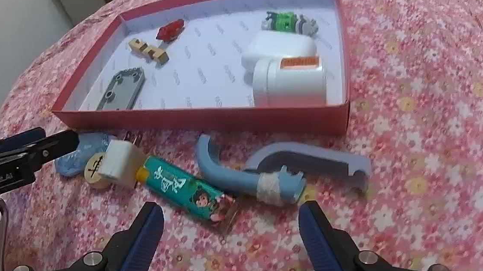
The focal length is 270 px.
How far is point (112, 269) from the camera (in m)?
0.070
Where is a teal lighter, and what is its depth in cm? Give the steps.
Pixel: (204, 201)
Endpoints: (179, 206), (197, 178)
Size in pixels = sqrt((197 - 179)^2 + (206 - 178)^2) = 33 px
Physical size ≈ 2.1 cm
Distance = focal length * physical size / size in pixels = 270 * 2.1 / 33 = 17.2 cm
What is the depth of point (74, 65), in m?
0.345
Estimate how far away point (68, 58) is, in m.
0.376
